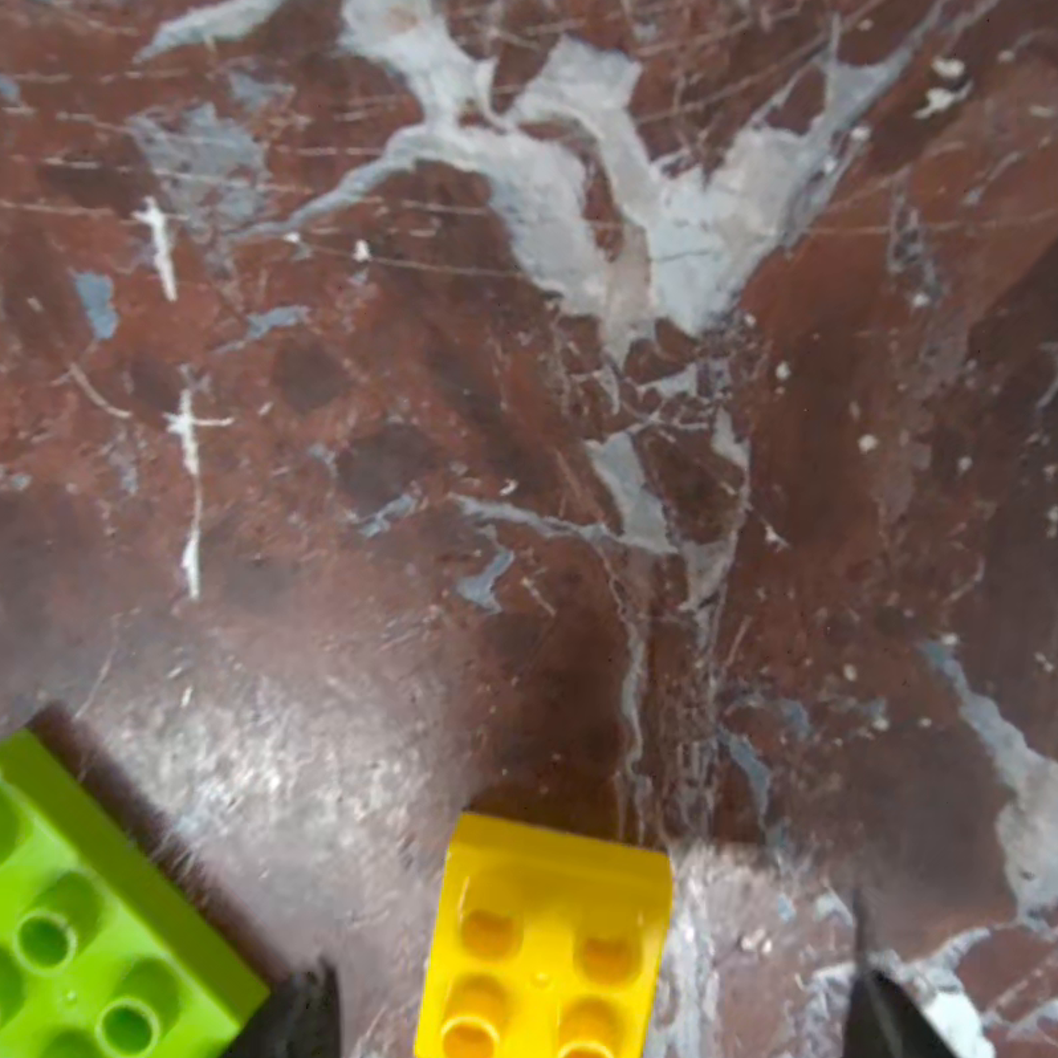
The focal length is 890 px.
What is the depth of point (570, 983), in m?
0.123
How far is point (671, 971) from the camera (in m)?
0.135
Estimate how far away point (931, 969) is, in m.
0.133
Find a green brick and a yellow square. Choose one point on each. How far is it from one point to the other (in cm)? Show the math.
Green brick: at (12, 900), depth ≈ 12.7 cm
Yellow square: at (550, 928), depth ≈ 12.2 cm
Difference in the image plane ≈ 7.7 cm
Depth difference = 12.7 − 12.2 = 0.5 cm
Straight-line distance = √(difference in the image plane² + depth difference²) = √(7.7² + 0.5²) = 7.7 cm
